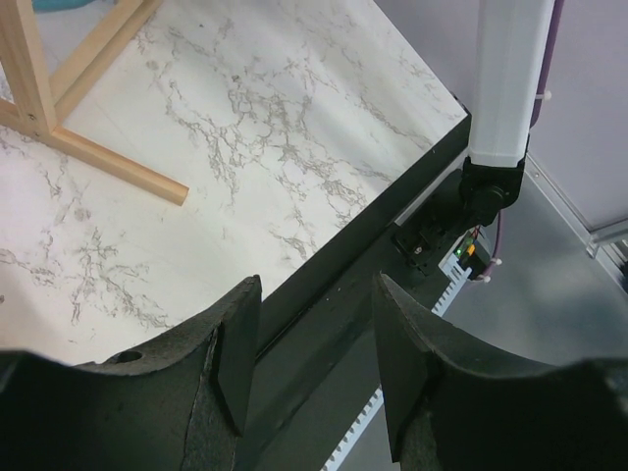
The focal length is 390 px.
**Question:** Let me know the depth of the surface at [127, 165].
**Answer:** 0.355 m

**Question:** How far into the scene is the surface at [14, 311], counting from the camera?
**Answer:** 0.300 m

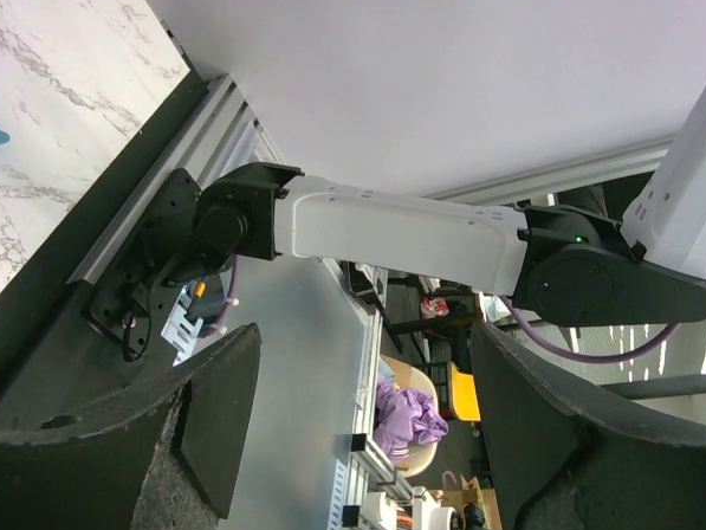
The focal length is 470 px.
**Question:** Let me know the depth of the surface at [109, 81].
**Answer:** 0.439 m

**Question:** How far into the scene is the surface at [90, 355], counting from the camera?
**Answer:** 0.360 m

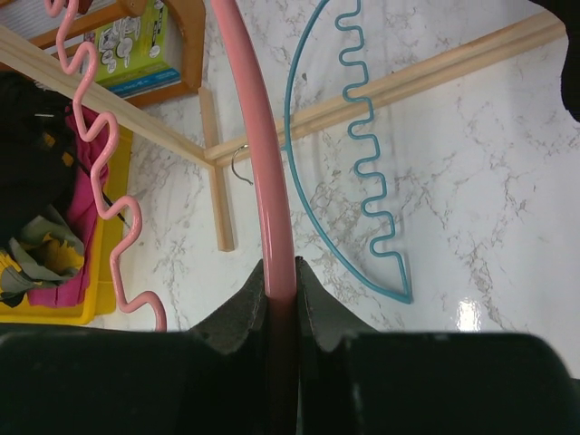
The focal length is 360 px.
**Question:** Let me know the depth of the surface at [555, 90].
**Answer:** 0.390 m

**Question:** How far into the scene is the surface at [507, 240], counting from the camera?
**Answer:** 0.379 m

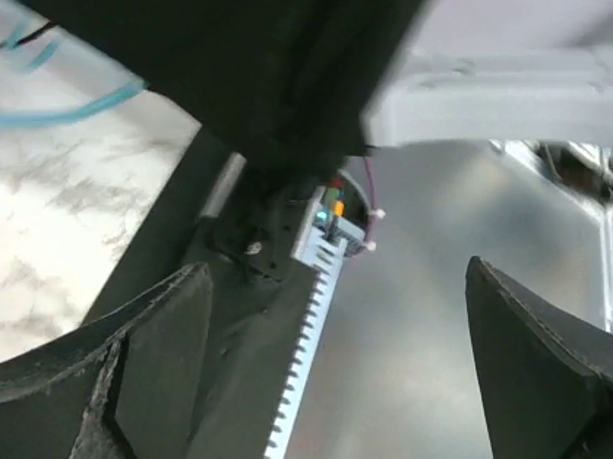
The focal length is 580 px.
**Question:** Let me know the depth of the surface at [335, 374].
**Answer:** 0.471 m

**Question:** How far into the scene is the surface at [587, 35], counting from the camera?
**Answer:** 0.655 m

